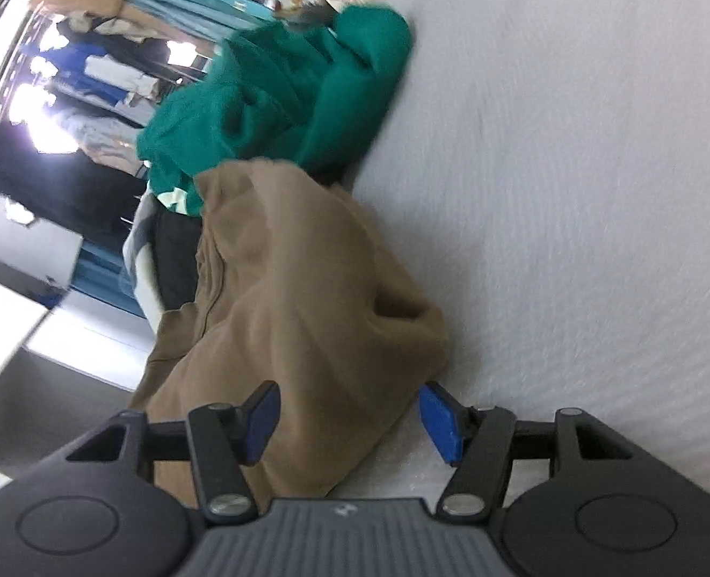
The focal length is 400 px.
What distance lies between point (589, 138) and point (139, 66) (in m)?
1.307

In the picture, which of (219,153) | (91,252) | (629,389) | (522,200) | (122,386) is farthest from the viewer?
(91,252)

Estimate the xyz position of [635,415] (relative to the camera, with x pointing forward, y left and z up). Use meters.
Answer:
(0.108, -0.097, -0.043)

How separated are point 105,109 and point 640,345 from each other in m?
1.808

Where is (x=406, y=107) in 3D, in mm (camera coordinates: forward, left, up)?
(344, -48, 169)

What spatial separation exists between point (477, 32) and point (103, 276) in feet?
7.683

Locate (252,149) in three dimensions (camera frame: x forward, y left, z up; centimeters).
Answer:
(37.5, 10.2, 14.0)

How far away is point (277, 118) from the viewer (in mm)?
380

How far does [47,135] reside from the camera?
1079 mm

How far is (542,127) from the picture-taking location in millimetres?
189

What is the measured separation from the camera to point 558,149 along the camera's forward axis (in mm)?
175

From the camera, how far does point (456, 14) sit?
0.321 meters

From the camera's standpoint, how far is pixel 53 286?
1.839m

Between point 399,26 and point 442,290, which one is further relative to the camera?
point 399,26

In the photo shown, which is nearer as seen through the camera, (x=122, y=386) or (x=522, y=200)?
(x=522, y=200)

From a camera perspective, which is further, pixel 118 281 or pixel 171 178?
pixel 118 281

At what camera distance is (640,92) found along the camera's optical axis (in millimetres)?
135

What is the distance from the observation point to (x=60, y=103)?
1.196 meters

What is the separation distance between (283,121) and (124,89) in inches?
41.71

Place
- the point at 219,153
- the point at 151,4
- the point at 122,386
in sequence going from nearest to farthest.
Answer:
1. the point at 219,153
2. the point at 151,4
3. the point at 122,386

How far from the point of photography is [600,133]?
0.154 metres

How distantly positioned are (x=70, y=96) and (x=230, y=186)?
155.3 centimetres

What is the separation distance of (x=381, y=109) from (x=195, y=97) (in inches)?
8.64
